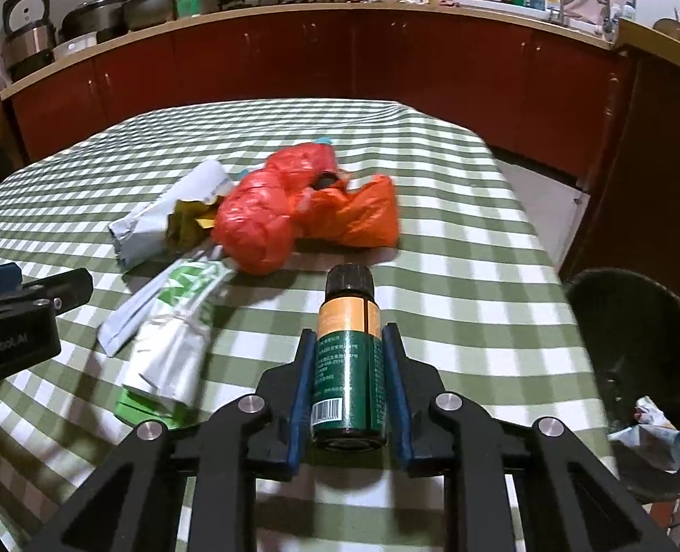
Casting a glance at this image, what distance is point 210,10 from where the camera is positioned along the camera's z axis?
1.259 meters

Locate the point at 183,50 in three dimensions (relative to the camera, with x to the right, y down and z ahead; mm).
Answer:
(-642, -893, 1037)

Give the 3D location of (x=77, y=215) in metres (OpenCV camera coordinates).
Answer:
(-0.252, -0.053, 0.251)

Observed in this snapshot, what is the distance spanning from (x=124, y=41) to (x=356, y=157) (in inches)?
48.78

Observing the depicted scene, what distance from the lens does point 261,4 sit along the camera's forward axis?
140.5 centimetres

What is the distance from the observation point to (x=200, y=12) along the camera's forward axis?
3.914 feet

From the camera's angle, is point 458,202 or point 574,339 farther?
point 458,202

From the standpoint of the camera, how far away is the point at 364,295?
123 millimetres

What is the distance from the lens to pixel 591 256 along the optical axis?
0.512m

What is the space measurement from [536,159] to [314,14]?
1.373 m

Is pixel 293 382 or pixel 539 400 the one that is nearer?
pixel 293 382

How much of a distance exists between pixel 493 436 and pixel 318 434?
4.9 cm

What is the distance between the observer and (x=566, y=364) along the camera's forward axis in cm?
12.7

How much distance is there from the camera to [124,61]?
88.8cm

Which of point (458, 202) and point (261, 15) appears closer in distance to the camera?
point (458, 202)

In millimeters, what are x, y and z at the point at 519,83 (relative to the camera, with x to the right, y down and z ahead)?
(840, -892, 1242)

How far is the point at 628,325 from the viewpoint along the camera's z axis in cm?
25.2

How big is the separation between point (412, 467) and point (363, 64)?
209.2cm

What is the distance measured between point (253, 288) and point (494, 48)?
166.7cm

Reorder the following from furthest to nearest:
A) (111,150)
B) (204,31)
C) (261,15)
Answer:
(261,15) > (204,31) > (111,150)

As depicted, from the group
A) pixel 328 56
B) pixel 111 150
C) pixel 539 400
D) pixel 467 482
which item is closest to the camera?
pixel 467 482

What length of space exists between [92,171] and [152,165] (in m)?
0.110

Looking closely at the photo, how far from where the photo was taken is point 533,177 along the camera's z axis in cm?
144.9
